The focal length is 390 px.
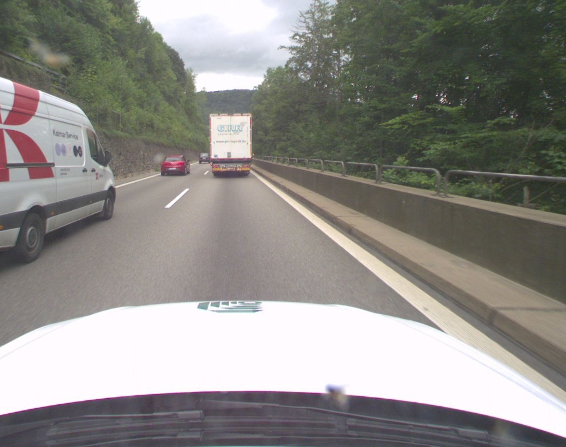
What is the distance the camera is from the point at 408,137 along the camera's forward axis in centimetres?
2047

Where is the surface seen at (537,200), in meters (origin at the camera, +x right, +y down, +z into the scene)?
(8.76, -0.92, 15.34)

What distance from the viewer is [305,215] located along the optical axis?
966cm

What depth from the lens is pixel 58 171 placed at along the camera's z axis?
234 inches

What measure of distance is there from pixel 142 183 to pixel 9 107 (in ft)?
47.9

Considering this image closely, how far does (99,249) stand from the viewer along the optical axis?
6.03 m

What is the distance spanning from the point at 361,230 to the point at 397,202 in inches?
32.9

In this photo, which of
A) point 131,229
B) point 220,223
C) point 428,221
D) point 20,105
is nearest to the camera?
point 20,105

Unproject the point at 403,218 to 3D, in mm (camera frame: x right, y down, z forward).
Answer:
(2008, -125, 7198)

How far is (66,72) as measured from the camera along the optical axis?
21.1m

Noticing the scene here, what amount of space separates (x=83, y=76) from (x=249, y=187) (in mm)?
12118

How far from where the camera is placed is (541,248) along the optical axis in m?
4.26

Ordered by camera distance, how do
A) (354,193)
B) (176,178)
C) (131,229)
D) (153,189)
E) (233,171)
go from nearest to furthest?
(131,229), (354,193), (153,189), (176,178), (233,171)

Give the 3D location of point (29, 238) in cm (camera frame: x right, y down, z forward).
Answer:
(-360, 24, 526)

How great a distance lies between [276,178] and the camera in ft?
70.0

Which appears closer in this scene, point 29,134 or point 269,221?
point 29,134

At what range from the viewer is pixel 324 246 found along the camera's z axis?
6.68 m

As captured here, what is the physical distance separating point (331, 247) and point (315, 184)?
734 cm

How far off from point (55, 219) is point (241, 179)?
673 inches

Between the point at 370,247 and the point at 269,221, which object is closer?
the point at 370,247

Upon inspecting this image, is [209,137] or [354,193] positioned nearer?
[354,193]

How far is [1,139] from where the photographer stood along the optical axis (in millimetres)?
4377

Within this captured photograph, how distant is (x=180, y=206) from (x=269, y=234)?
4489 mm
